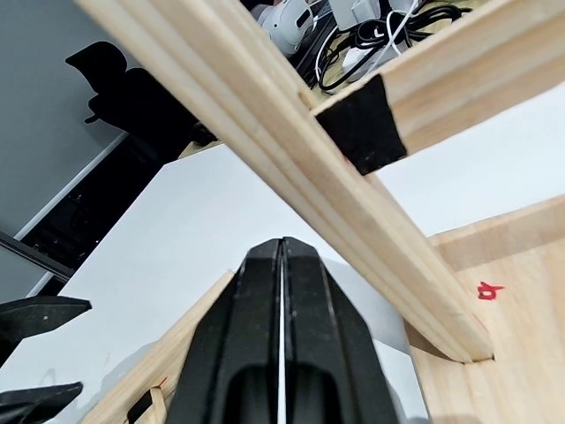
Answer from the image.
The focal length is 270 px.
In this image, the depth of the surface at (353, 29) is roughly 39.7 cm.
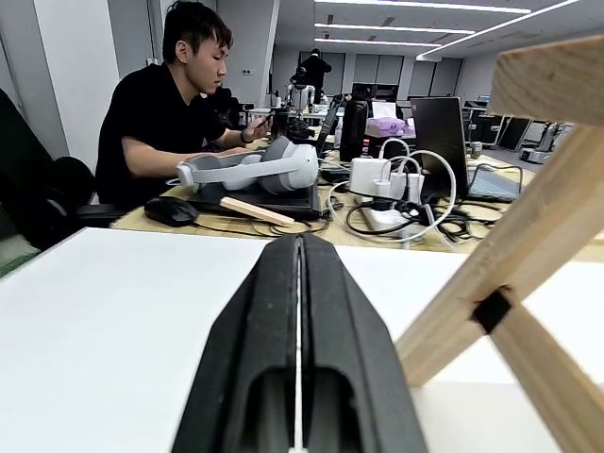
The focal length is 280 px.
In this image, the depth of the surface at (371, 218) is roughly 54.9 cm.
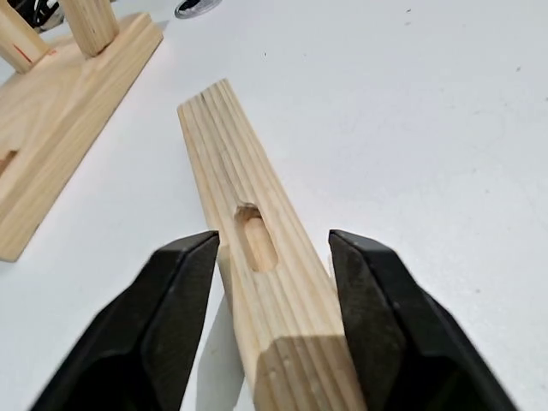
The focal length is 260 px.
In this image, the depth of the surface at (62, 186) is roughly 18.7 cm.
